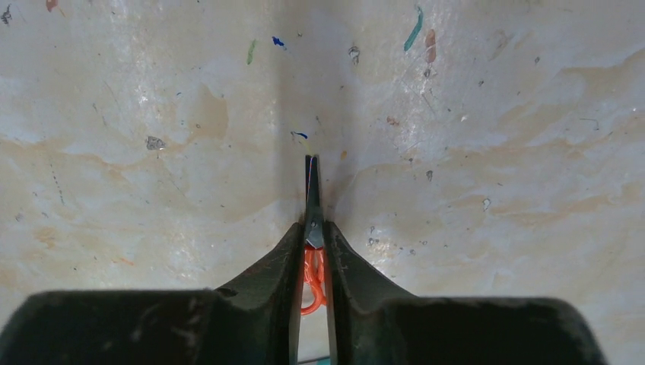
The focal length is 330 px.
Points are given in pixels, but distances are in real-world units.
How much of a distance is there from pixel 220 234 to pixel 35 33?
0.100 meters

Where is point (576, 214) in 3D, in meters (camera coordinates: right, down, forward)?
(0.111, 0.013, 0.142)

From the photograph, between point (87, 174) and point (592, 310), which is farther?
point (592, 310)

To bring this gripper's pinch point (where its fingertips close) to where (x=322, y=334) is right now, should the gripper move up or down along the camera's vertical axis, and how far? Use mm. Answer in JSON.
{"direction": "down", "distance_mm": 69}

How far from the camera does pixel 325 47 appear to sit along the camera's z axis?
0.109 metres

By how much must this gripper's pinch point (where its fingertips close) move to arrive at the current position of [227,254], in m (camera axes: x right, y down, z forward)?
(-0.043, 0.014, 0.013)

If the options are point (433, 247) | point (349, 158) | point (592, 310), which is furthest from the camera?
point (592, 310)

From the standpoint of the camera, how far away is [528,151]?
0.126 metres

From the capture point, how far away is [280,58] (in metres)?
0.111

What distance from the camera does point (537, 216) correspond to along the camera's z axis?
143mm

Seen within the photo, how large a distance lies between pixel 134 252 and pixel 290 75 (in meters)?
0.121

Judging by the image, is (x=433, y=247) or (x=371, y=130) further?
(x=433, y=247)

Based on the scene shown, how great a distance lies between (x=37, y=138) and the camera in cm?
13.1

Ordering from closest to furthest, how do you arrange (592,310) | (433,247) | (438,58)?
(438,58) → (433,247) → (592,310)

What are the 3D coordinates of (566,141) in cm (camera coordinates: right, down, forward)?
(9.2, -1.7, 12.3)

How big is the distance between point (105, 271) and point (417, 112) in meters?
0.174

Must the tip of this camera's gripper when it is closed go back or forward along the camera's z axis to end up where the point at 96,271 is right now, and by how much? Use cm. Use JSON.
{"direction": "forward", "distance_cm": 2.3}

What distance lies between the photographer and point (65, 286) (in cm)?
18.0

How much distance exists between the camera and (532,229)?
5.77 inches

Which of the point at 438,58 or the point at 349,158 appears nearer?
the point at 438,58

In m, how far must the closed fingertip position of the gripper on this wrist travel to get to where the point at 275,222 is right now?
0.018

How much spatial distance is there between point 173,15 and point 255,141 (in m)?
0.049

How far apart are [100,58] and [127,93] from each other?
0.045 ft

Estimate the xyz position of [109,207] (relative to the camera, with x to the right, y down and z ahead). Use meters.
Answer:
(-0.098, 0.011, 0.149)

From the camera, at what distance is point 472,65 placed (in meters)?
0.110

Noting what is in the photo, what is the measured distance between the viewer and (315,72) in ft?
0.371

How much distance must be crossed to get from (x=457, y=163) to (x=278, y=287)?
0.089m
